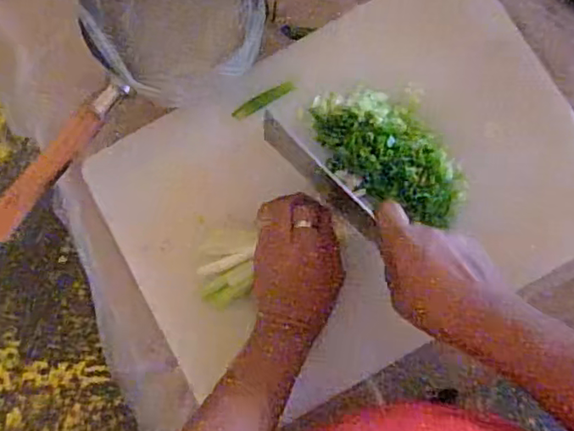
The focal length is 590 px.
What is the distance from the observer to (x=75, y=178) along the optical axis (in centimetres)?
56.8

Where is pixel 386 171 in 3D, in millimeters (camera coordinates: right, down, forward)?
(88, -41, 539)

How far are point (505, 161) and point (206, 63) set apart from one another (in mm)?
296

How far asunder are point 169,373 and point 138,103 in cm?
25.5

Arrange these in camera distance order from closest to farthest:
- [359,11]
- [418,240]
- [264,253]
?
[418,240] < [264,253] < [359,11]

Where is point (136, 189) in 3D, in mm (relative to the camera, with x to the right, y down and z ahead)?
(-147, -26, 561)

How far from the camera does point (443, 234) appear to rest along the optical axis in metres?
0.474

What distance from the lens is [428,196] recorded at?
0.551 m

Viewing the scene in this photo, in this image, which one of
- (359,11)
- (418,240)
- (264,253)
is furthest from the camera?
(359,11)

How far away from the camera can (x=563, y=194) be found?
22.08 inches

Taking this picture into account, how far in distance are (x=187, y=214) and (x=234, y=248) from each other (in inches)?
2.15

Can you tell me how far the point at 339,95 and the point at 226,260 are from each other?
0.190 m

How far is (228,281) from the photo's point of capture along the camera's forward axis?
0.555 meters

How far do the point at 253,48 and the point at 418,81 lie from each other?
0.165 meters

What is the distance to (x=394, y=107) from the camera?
22.26 inches

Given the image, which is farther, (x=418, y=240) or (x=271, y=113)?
(x=271, y=113)

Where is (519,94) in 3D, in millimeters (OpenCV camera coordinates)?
(217, -115, 562)

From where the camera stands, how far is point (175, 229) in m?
0.560

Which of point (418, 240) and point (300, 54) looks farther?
point (300, 54)

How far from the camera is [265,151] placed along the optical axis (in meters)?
0.560

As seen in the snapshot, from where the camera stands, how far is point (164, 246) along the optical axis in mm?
561

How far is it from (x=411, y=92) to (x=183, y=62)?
0.223 metres
